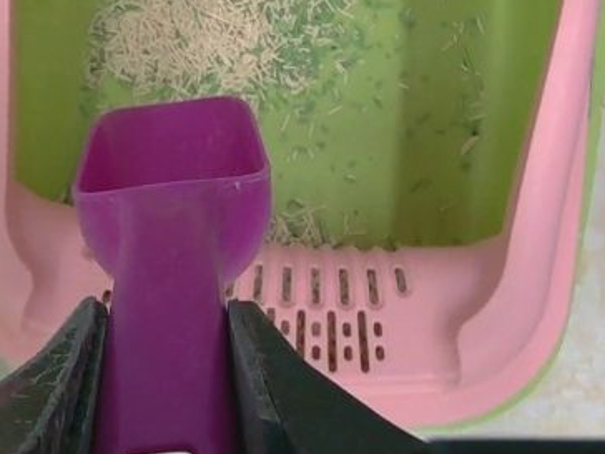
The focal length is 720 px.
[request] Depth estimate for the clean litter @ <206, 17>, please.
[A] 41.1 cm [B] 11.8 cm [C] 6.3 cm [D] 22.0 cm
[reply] A
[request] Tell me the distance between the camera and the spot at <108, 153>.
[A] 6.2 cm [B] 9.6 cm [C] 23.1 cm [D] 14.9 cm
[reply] C
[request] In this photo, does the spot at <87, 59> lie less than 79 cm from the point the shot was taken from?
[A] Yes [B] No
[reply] A
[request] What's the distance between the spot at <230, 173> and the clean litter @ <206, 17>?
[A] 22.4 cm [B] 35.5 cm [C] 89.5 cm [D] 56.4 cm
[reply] A
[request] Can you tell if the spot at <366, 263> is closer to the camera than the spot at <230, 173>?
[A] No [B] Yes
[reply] A
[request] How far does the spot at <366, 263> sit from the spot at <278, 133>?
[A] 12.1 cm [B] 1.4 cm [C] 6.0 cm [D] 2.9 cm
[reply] A
